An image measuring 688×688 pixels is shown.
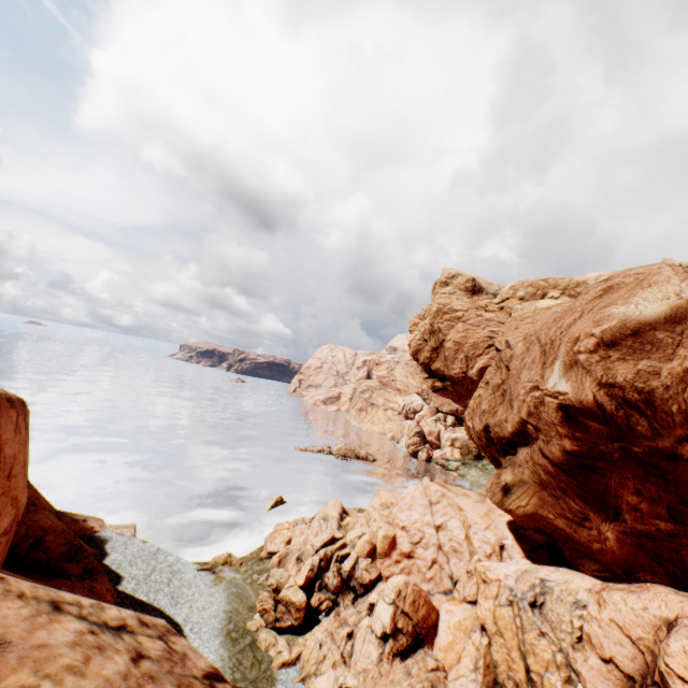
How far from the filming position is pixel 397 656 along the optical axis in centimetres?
1986

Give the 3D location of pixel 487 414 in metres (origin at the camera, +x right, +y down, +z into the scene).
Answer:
(9.88, 4.85, 23.67)

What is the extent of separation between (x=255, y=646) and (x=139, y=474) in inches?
1241

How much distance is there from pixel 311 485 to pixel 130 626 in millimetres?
50870

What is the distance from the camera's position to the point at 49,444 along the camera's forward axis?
48.7 metres

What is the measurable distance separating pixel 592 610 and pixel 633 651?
1.86 metres

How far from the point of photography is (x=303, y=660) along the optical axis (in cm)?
2089

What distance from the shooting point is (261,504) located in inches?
1693

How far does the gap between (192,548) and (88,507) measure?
12.6 meters

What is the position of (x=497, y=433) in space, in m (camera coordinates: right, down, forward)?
(9.59, 5.62, 21.53)

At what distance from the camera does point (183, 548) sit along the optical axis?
31156 mm

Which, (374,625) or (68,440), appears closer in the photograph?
(374,625)

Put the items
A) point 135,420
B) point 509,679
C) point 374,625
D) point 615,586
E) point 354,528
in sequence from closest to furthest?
point 615,586, point 509,679, point 374,625, point 354,528, point 135,420

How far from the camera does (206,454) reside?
5741 centimetres

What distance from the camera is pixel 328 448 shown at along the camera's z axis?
2830 inches

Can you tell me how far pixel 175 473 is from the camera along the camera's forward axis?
47250 mm

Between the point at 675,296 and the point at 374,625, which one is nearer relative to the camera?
the point at 675,296

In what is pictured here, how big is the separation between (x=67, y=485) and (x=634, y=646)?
1940 inches

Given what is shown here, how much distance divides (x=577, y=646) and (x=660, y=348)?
46.3 feet

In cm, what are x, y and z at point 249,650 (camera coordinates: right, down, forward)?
(-571, 1864, 2089)

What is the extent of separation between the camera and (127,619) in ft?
16.9

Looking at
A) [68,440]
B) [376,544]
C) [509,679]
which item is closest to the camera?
[509,679]
